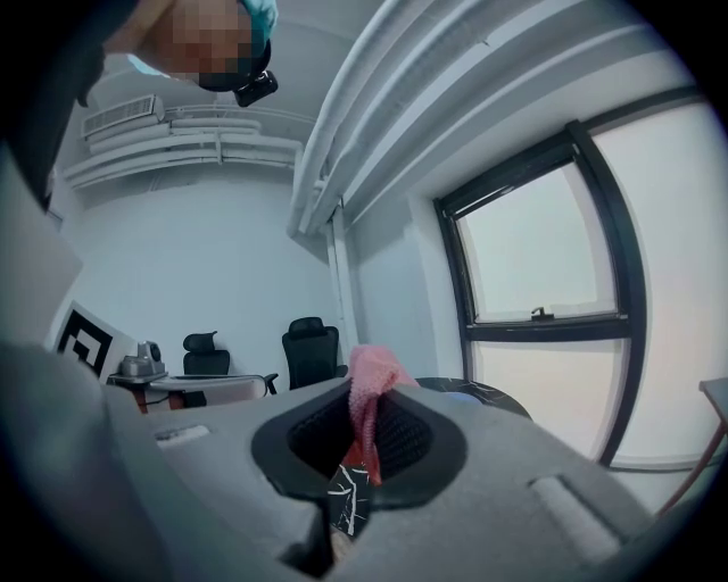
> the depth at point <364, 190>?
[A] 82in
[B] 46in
B
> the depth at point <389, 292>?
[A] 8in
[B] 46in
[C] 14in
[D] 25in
B
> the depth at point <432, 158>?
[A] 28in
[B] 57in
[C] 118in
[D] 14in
A
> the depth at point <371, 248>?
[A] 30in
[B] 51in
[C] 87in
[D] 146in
B
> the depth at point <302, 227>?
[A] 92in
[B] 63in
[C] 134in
B
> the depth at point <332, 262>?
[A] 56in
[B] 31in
A
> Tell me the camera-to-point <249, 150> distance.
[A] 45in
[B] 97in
A
